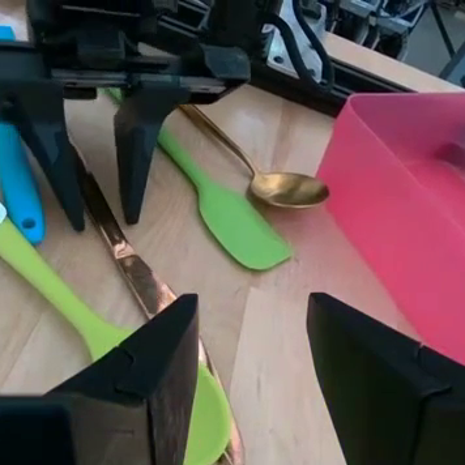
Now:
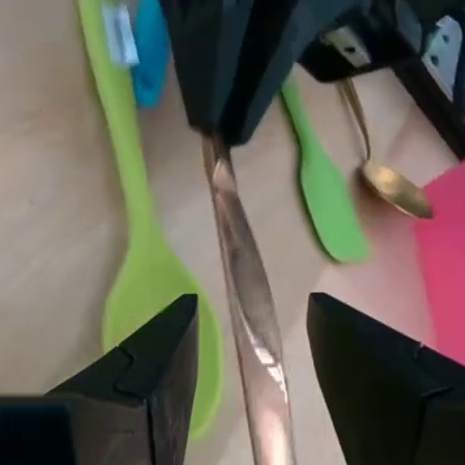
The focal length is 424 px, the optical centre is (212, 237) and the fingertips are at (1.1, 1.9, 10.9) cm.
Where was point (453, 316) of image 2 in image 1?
[396, 271]
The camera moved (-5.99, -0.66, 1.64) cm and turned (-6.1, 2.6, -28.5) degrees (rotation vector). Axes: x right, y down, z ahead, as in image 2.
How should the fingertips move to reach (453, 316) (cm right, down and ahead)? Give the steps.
Match in image 1: (396, 271)
Lens distortion: small
Corrected for the turn = (396, 271) rotated by (6.1, -2.6, 28.5) degrees = (346, 304)
Shift in x = 346 − 453 = -107 px
Pixels from centre = 346 − 212 = 134 px
Depth = (focal length × move right − pixels from centre × move ahead) ÷ shift = (424 × (-5.99) − 134 × 1.64) ÷ (-107) = (-2539.76 − 219.76) ÷ (-107) = -2759.52 ÷ (-107) = 25.8 cm
Right of the camera ≈ 14.8 cm
Down from the camera ≈ 4.9 cm
From the fingertips = (right, down, depth) − fingertips = (14.8, 4.9, 25.8) − (1.1, 1.9, 10.9) = (13.7, 3.0, 14.9) cm
Between the fingers? no
